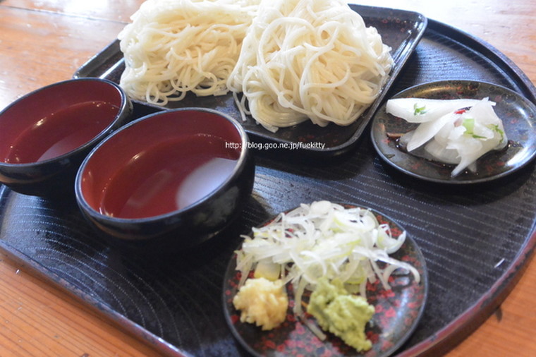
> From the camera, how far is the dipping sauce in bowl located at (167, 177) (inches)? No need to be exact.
I'd estimate 13 inches.
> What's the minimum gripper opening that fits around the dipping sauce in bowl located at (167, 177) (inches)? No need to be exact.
4 inches, roughly.
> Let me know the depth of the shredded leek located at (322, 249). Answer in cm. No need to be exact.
30 centimetres, roughly.
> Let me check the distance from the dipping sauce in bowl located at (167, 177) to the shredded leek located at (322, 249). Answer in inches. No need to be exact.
It's about 4 inches.
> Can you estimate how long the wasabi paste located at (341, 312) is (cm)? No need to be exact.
close to 4 centimetres
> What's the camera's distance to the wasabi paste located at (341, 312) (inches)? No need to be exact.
Depth: 11 inches.
